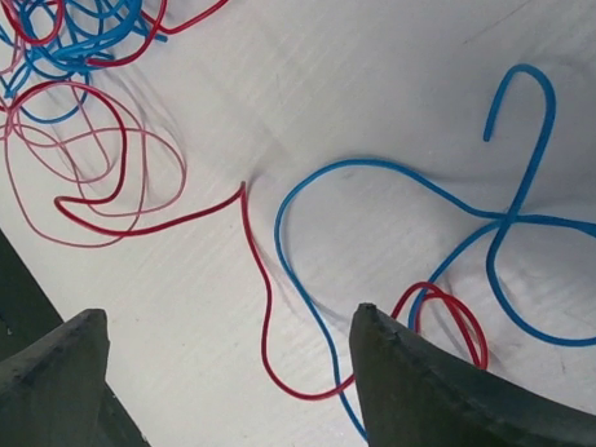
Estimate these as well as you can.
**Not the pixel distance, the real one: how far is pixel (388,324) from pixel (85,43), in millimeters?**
171 mm.

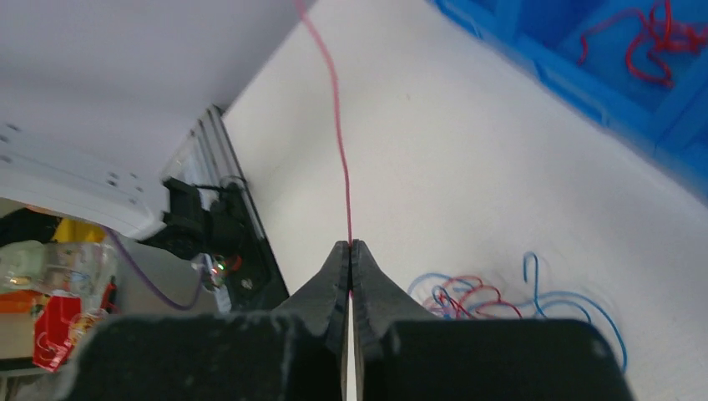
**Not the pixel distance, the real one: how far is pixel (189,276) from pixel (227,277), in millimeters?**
121 mm.

